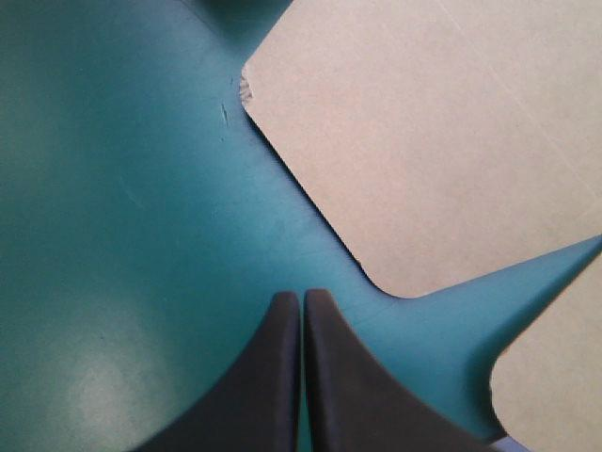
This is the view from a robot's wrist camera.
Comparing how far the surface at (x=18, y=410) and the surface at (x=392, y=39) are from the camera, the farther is the surface at (x=392, y=39).
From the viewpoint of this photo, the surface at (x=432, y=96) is 212 millimetres away.
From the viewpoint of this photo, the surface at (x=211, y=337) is 192 millimetres away.
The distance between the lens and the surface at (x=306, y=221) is 201 millimetres.
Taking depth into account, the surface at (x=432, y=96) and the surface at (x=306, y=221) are 81 millimetres apart.
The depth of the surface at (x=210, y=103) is 211 millimetres.
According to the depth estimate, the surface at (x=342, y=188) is 204 millimetres from the camera.
